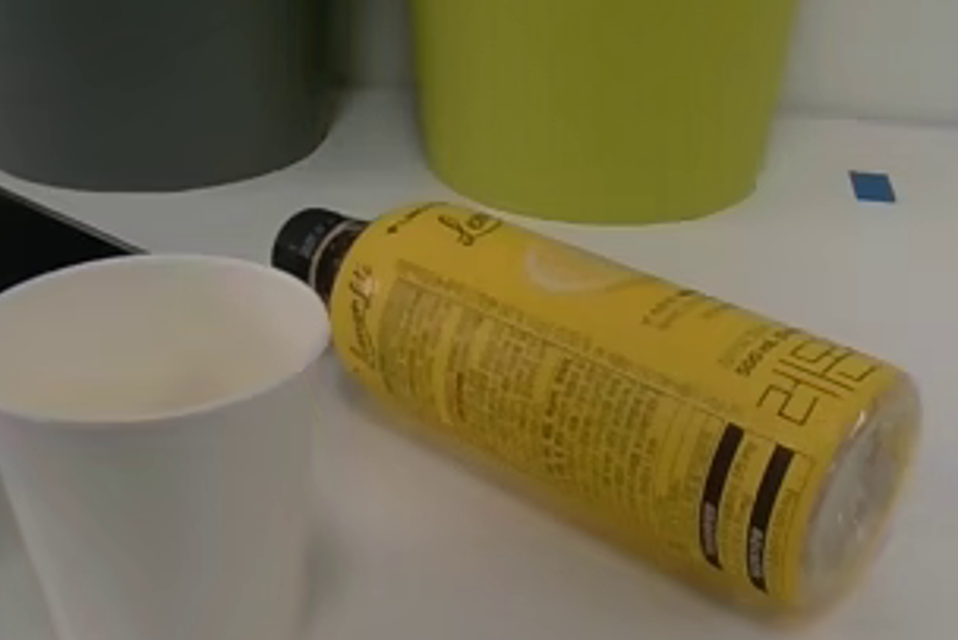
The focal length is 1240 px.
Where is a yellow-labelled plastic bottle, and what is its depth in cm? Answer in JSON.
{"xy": [716, 446], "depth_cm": 28.9}
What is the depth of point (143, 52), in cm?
49.3
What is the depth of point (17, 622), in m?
0.29
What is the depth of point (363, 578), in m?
0.31
